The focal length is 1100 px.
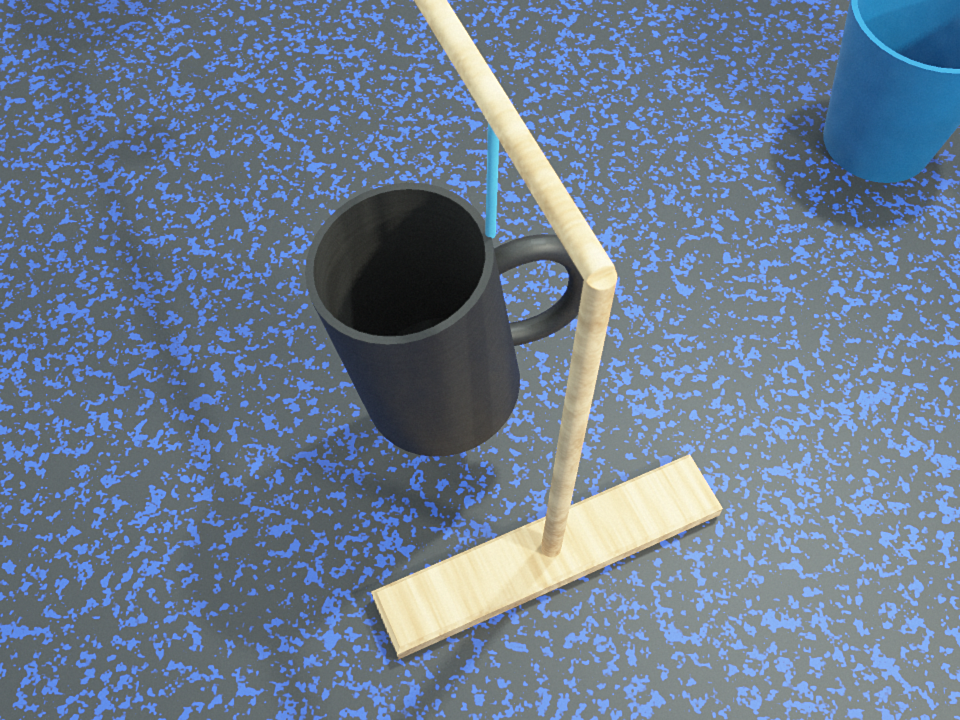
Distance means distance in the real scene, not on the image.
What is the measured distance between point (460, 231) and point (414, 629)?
0.17 meters

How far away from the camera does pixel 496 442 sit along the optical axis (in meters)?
0.53

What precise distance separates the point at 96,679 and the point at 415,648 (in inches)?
5.38

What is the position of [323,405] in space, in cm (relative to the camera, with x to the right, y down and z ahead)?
(-7.6, 2.2, 53.9)

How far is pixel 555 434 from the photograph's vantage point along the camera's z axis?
1.745 feet

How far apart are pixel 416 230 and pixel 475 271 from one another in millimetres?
29

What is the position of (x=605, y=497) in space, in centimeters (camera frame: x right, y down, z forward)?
(5.7, 6.3, 50.3)

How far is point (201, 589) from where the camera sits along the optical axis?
492 mm

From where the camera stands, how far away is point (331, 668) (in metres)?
0.47

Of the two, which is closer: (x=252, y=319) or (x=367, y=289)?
(x=367, y=289)

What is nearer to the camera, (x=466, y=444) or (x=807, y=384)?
(x=466, y=444)

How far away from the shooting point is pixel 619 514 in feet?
1.64

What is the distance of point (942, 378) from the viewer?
55.0 centimetres

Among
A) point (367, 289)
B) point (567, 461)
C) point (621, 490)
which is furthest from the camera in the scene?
point (621, 490)

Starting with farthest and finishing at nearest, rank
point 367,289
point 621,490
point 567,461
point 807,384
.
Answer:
1. point 807,384
2. point 621,490
3. point 367,289
4. point 567,461

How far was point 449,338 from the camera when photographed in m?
0.39

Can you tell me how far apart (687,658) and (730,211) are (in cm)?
24.8

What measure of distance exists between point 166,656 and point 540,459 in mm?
189

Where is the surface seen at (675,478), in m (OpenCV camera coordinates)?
(0.090, 0.054, 0.508)

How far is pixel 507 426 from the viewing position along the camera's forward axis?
1.751 feet

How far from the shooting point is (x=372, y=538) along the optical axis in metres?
0.50

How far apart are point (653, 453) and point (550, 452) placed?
49 mm
